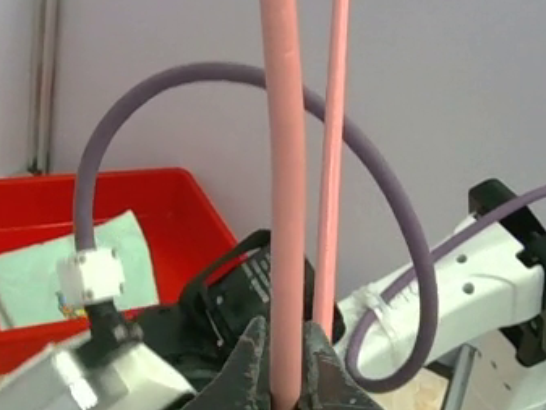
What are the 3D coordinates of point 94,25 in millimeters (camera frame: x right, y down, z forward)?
(-254, -256, 1018)

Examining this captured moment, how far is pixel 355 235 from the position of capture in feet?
3.29

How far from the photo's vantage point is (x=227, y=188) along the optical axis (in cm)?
105.7

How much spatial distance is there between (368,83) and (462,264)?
50.1 cm

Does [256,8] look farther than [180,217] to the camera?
No

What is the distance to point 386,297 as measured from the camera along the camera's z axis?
42.4 centimetres

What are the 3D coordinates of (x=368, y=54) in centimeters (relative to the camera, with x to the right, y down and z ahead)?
(11.9, -18.6, 88.0)

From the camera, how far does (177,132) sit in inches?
41.28

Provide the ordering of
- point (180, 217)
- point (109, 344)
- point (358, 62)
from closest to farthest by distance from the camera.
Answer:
1. point (109, 344)
2. point (358, 62)
3. point (180, 217)

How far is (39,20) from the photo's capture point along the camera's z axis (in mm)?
1027

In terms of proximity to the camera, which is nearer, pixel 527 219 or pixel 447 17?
pixel 527 219

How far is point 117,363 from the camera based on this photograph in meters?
0.25

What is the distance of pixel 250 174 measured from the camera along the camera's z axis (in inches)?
40.60

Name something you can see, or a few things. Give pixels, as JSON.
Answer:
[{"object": "pink hanger", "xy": [281, 101]}]

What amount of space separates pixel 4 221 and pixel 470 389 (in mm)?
683

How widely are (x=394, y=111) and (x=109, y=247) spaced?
0.41 m

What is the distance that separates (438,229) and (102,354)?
755mm

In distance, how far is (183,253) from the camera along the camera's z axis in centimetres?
103.0
